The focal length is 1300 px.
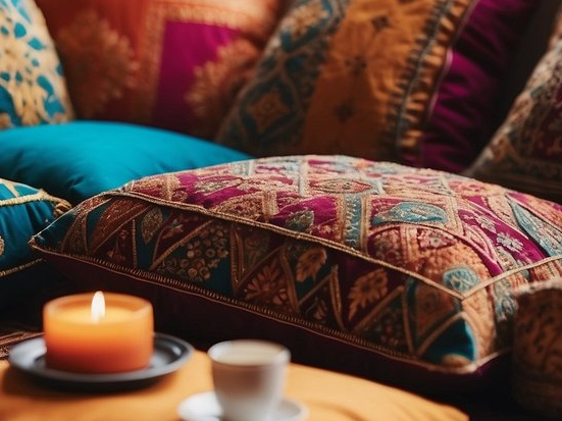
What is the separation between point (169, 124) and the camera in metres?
2.08

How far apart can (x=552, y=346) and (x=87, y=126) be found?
2.76 feet

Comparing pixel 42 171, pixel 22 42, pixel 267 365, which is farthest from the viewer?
pixel 22 42

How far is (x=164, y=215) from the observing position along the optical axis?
4.65 feet

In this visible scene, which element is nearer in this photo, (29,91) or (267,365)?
(267,365)

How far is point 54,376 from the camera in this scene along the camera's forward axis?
1.08 metres

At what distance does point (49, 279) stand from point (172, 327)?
242mm

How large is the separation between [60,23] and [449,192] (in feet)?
3.00

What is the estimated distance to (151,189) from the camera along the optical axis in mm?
1460

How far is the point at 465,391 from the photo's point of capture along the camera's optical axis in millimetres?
1264

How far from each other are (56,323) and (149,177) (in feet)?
1.43

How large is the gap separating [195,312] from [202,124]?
740 mm

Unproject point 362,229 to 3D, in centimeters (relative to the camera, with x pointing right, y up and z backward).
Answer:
(8, -2, -131)

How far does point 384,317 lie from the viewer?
1248 mm

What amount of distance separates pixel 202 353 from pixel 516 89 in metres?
0.98

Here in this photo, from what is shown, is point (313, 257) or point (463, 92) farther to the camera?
point (463, 92)

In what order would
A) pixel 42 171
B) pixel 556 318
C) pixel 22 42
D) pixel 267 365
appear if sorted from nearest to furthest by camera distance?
pixel 267 365
pixel 556 318
pixel 42 171
pixel 22 42

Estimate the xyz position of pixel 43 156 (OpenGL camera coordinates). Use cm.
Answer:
(-31, 7, -167)

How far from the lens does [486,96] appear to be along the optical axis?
6.23 ft

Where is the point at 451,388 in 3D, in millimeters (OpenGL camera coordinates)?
(159, -167, -1238)

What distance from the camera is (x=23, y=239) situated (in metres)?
1.55

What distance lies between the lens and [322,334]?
4.21 feet
